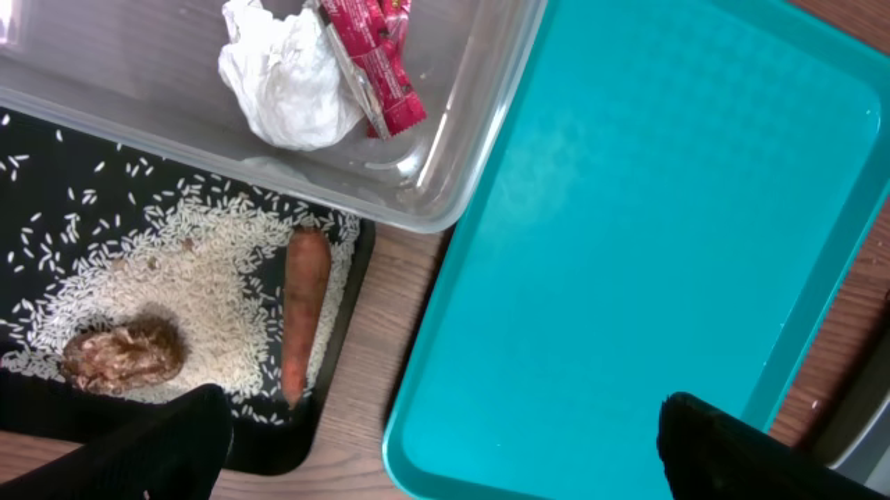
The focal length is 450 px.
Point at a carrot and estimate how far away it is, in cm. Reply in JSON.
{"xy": [308, 271], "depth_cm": 27.5}
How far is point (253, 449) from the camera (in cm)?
30.4
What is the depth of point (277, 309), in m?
0.301
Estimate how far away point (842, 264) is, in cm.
35.0
